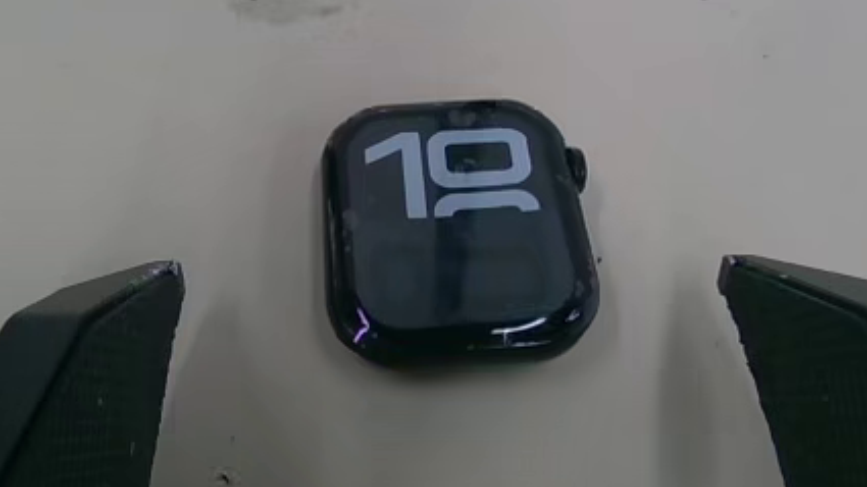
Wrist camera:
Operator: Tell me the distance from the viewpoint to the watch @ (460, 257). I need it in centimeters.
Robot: 10.4 centimeters from the camera.
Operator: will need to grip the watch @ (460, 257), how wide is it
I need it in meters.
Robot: That'd be about 0.035 meters.
